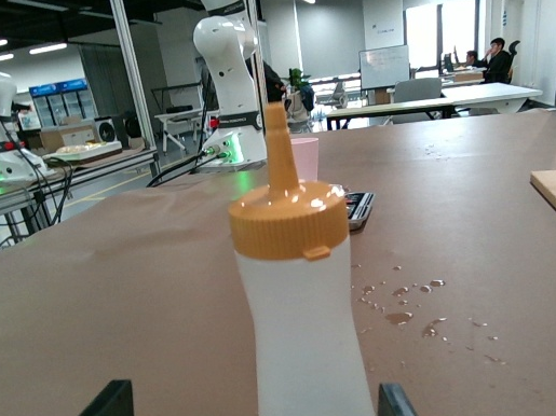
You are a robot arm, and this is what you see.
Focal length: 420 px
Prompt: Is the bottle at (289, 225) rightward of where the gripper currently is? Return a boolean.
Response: true

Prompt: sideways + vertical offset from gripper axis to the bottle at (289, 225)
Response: right: 0.012 meters / up: 0.064 meters

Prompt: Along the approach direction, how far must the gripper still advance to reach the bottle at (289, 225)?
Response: 0.011 meters

